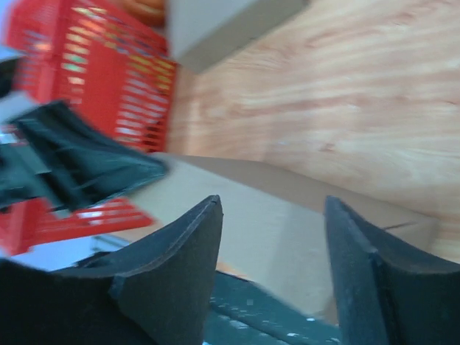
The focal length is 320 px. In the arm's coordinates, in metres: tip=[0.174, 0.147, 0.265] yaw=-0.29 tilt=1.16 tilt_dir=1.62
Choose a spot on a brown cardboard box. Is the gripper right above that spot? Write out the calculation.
Brown cardboard box: at (273, 245)
Going straight down, the gripper lands at: (403, 211)
Offset right in the image ≈ -0.036 m
Offset up in the image ≈ -0.024 m
Image right, in the arm's axes = (cos(yaw), sin(yaw)) = (cos(-0.29), sin(-0.29)) = (0.958, -0.286)
Image up, in the arm's axes = (-sin(yaw), cos(yaw)) = (0.286, 0.958)
Move = offset right * image right + offset up * image up = -0.036 * (0.958, -0.286) + (-0.024) * (0.286, 0.958) = (-0.041, -0.013) m
Goal = tip + move = (0.174, 0.147) + (-0.041, -0.013) = (0.133, 0.134) m
Distance to move = sqrt((-0.041)^2 + (-0.013)^2) = 0.043 m
Lined up (within 0.02 m)? 0.043 >= 0.02, so no
